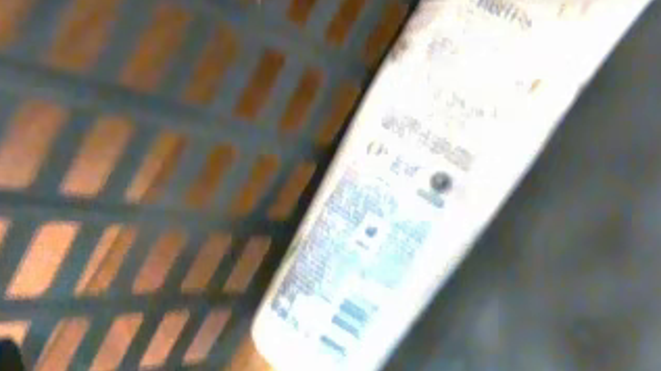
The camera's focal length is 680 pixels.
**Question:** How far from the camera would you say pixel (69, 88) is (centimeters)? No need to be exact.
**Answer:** 18 cm

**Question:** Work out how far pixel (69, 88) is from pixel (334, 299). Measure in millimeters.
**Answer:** 124 mm

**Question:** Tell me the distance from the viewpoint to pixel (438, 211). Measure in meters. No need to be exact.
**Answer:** 0.25 m

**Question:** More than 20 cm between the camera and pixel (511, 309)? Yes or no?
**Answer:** yes

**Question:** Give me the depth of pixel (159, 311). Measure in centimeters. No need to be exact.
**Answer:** 26 cm

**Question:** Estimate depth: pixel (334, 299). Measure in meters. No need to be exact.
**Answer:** 0.26 m

